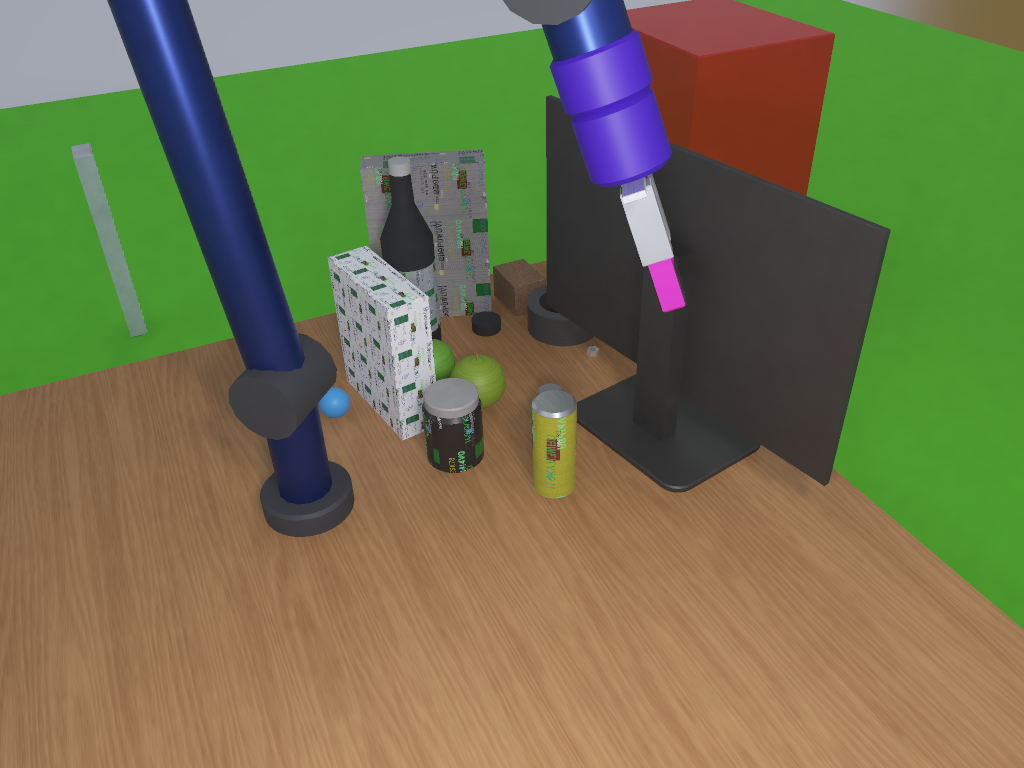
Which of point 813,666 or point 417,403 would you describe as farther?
point 417,403

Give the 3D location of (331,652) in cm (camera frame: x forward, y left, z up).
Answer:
(92.4, 18.7, -27.8)

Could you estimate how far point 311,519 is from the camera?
1042 mm

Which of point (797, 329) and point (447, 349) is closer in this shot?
point (797, 329)

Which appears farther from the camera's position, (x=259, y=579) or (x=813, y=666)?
(x=259, y=579)

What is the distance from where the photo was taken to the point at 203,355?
1386 mm

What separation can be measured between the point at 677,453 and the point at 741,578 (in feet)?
0.684

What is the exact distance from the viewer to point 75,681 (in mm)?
903

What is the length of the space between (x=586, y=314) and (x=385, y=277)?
0.950 ft

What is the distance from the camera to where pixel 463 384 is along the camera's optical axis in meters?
1.127

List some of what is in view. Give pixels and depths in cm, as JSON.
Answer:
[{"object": "box", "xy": [516, 284], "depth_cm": 143.1}, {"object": "can", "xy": [554, 443], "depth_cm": 104.7}]

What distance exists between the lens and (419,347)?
114.2 cm

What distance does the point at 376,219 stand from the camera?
1350 millimetres

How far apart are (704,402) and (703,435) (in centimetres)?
8.3

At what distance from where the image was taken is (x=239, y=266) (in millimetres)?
882

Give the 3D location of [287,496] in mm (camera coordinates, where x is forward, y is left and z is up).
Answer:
(1054, 265, -133)

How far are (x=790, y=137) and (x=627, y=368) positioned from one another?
1490 mm

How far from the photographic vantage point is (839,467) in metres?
2.287
